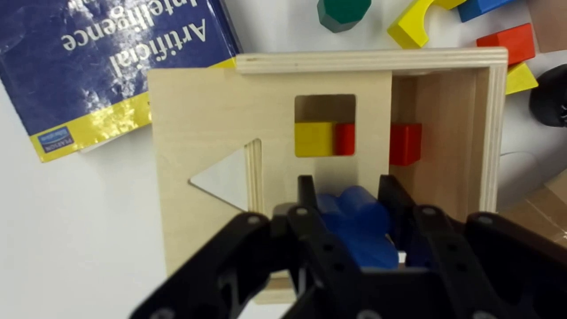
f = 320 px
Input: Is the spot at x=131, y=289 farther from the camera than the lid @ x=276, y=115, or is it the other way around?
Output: The spot at x=131, y=289
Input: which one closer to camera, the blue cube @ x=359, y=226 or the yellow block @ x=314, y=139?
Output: The blue cube
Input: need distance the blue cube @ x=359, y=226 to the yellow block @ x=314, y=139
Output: 129 millimeters
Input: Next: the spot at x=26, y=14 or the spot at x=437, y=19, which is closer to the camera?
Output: The spot at x=26, y=14
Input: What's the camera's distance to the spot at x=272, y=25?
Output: 300 millimeters
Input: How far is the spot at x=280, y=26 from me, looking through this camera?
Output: 300 millimeters
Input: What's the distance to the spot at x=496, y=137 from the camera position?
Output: 180 millimeters
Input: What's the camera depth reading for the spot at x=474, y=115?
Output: 189 millimeters
